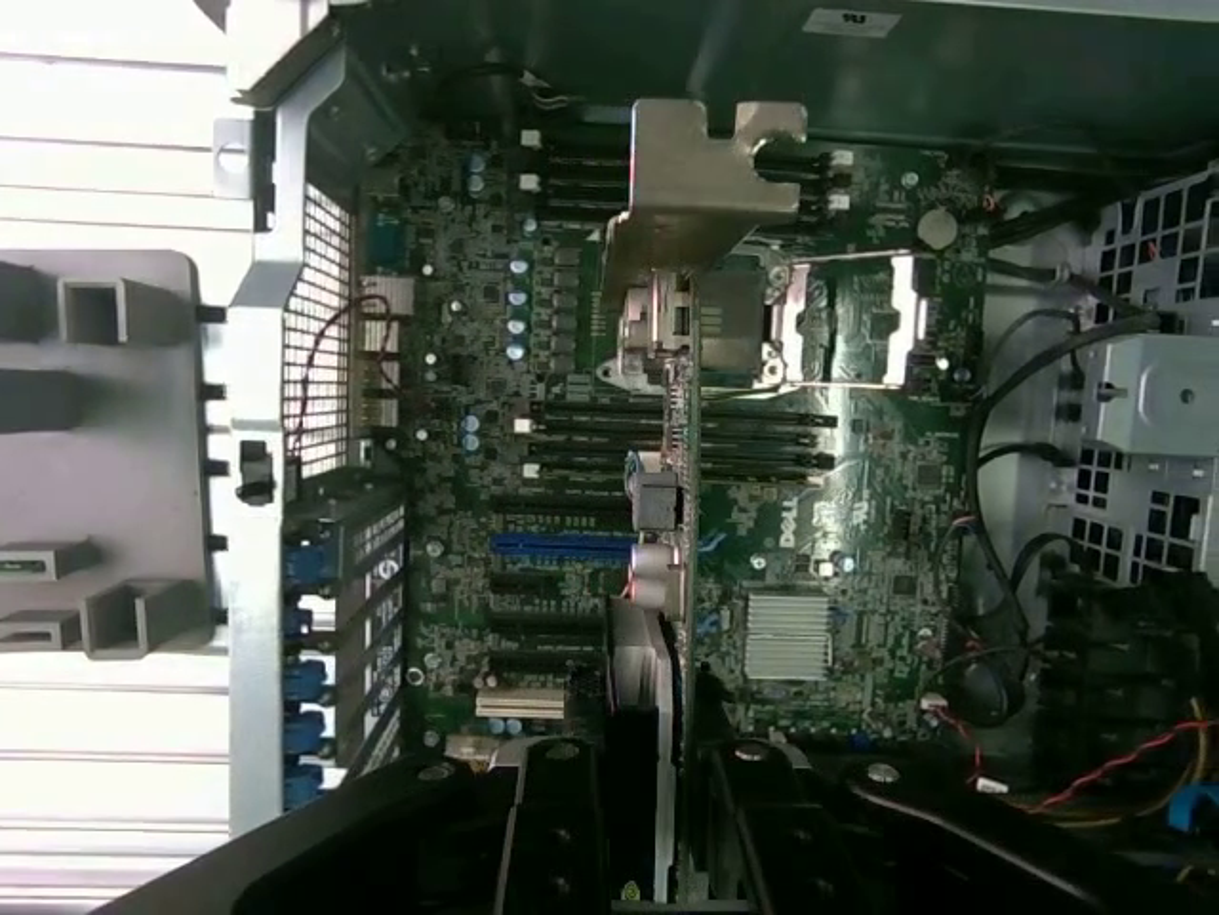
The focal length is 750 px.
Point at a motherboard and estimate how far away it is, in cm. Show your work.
Pixel: (823, 395)
Edges: (397, 451), (960, 430)
Size in pixels = √((960 − 397)² + (451 − 430)²) = 563 px
Actual size ≈ 28.7 cm
Depth = focal length × actual size / size in pixels = 750 × 28.7 / 563 = 38.2 cm
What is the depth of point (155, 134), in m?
0.374
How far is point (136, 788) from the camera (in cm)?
40.6
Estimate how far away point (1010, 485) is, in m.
0.403
